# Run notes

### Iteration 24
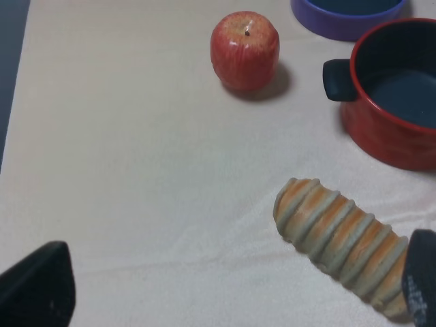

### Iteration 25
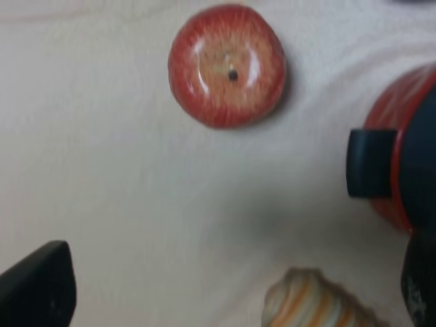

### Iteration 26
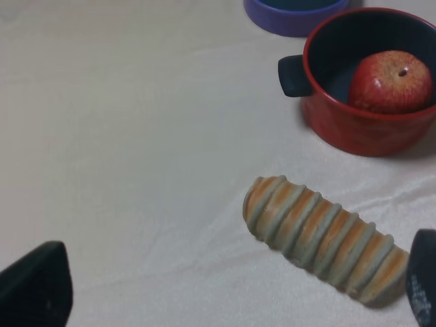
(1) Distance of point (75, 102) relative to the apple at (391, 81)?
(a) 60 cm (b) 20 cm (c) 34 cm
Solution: (c)
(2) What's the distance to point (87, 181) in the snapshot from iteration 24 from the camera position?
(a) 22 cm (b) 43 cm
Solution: (b)
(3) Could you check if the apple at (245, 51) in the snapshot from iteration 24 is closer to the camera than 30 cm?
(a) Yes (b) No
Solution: (b)
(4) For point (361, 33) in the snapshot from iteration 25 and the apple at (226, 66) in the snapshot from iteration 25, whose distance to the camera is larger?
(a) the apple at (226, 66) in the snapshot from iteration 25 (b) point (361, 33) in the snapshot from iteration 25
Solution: (b)
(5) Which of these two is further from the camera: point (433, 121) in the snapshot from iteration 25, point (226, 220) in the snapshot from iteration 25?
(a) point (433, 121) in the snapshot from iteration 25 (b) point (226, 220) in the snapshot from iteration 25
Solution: (b)
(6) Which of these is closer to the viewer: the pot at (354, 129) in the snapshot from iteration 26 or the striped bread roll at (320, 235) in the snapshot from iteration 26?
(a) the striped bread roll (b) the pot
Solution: (a)
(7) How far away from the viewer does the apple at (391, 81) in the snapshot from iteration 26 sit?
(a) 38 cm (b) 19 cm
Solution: (a)
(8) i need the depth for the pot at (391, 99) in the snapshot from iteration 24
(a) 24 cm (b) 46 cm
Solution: (b)
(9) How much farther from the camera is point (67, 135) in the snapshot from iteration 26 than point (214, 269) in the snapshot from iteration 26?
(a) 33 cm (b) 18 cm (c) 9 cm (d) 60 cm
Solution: (c)
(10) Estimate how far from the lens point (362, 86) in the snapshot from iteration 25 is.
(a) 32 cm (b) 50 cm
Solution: (a)
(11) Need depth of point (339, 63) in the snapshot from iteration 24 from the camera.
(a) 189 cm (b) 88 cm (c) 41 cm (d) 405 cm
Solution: (c)
